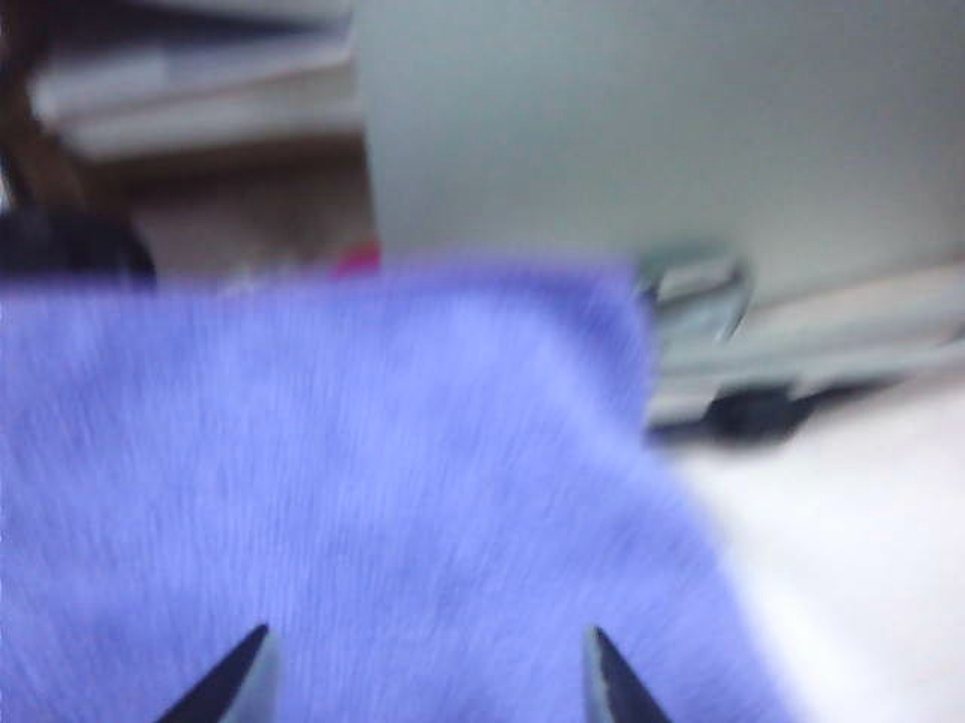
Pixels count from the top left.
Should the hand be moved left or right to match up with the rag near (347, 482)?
left
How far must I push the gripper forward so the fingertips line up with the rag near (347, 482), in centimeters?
3.8 centimetres
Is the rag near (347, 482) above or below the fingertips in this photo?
above
